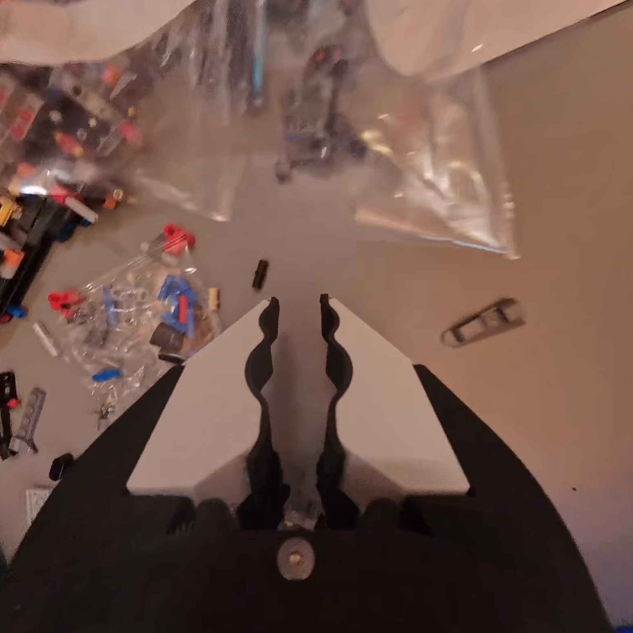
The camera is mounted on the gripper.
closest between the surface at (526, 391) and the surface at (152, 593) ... the surface at (152, 593)
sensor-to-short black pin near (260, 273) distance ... 177 millimetres
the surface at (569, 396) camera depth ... 169 millimetres
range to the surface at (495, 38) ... 167 millimetres
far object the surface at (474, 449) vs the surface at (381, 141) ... the surface at (381, 141)
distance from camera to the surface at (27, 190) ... 161 millimetres
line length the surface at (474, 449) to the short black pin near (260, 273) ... 135 millimetres
